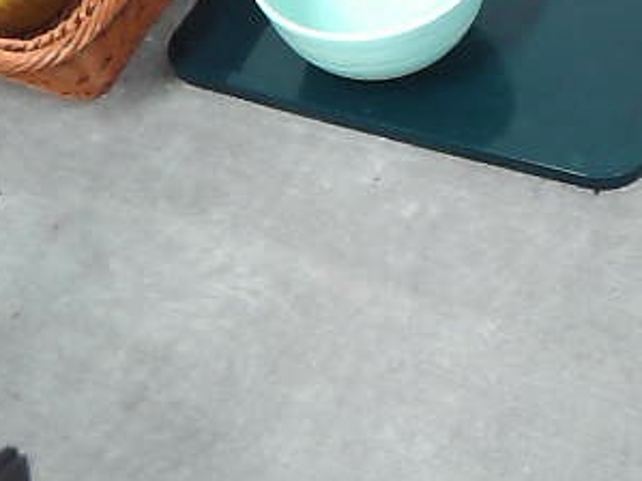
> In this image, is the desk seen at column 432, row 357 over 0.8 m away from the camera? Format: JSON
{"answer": false}
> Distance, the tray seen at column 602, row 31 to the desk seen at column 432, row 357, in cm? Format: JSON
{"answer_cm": 19.6}
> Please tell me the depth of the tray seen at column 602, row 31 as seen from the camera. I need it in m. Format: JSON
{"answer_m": 0.479}
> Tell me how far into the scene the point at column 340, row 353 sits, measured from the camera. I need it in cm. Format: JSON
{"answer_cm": 41.5}
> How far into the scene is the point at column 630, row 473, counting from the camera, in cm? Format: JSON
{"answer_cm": 35.9}
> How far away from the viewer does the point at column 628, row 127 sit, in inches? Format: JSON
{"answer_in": 17.4}
